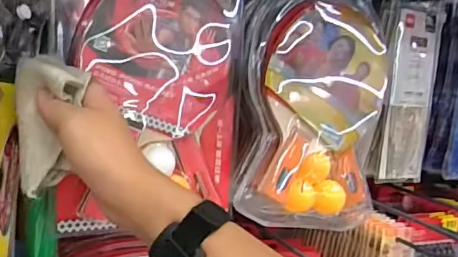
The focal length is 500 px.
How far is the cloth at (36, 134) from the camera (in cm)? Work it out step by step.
Edge pixels: (57, 58), (24, 194)
Real size ≈ 11.2 cm
Apparent size = √((57 − 24)² + (194 − 58)²) = 140 px
Distance from the camera = focal length × real size ÷ apparent size = 500 × 11.2 ÷ 140 = 40.0 cm
